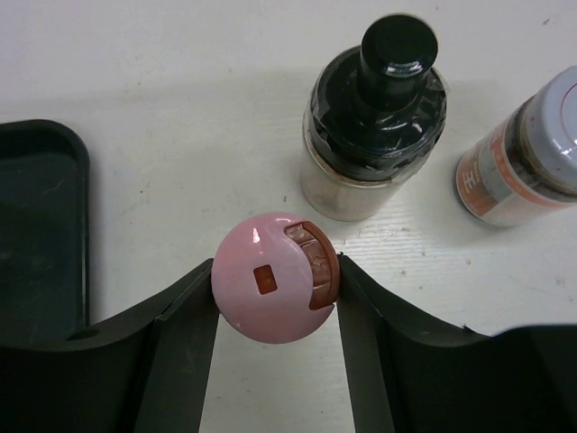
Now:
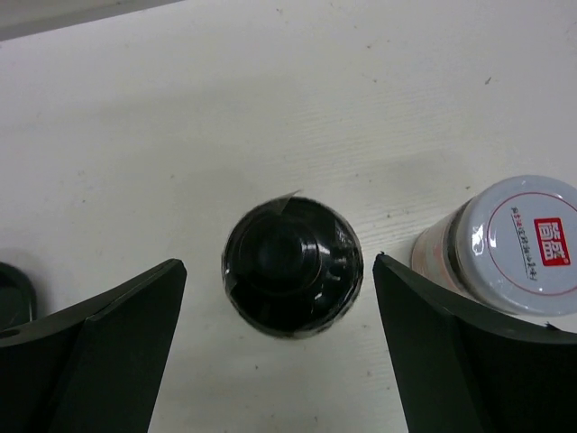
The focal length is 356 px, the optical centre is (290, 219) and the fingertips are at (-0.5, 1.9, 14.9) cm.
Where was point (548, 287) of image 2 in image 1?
out of view
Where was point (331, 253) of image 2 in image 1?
[424, 89]
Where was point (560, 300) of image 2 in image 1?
out of view
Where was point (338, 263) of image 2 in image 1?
[427, 102]
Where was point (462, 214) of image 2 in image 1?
[525, 108]
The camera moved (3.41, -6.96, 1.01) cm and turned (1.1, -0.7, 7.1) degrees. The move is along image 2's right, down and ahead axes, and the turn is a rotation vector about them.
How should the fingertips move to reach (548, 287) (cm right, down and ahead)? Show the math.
Match in image 1: out of view, so can't triangulate
Depth ≈ 14.4 cm
Right of the camera ≈ 10.6 cm
Down from the camera ≈ 2.8 cm
Offset = (right, down, depth) - fingertips = (10.6, 2.8, 14.4) - (-0.5, 1.9, 14.9) = (11.1, 0.9, -0.5) cm
If I closed now, would that point be between the fingertips? no
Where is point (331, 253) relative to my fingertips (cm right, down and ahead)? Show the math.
Match in image 1: (424, 89)
Lens distortion: small
With the camera's turn undone = (424, 89) rotated by (-1.1, 0.7, -7.1) degrees = (411, 80)
Parallax in y = 80 - 253 = -173 px
Pixels from centre = 80 - 219 = -139 px
Depth = (focal length × move down - pixels from centre × move ahead) / parallax = (356 × (-6.96) - (-139) × 1.01) / (-173) = (-2477.76 - (-140.39)) / (-173) = -2337.37 / (-173) = 13.5 cm
Right of the camera = (x - centre x) × depth / focal length = (331 - 290) × 13.5 / 356 = 1.6 cm
Down from the camera = (y - centre y) × depth / focal length = (253 - 219) × 13.5 / 356 = 1.3 cm
Offset = (right, down, depth) - fingertips = (1.6, 1.3, 13.5) - (-0.5, 1.9, 14.9) = (2.1, -0.6, -1.4) cm
If I closed now, would that point be between the fingertips? maybe
